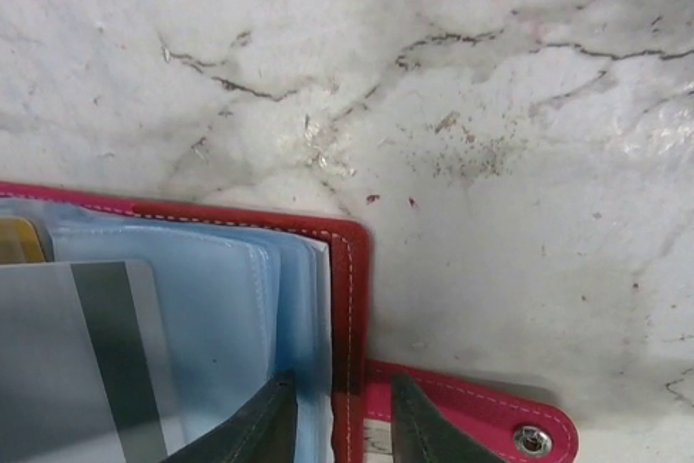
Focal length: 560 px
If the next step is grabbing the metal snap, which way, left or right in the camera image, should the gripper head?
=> right
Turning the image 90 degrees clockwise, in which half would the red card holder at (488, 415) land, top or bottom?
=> bottom
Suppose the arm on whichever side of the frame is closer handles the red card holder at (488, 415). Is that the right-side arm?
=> yes
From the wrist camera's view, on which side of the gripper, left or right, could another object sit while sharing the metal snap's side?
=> right
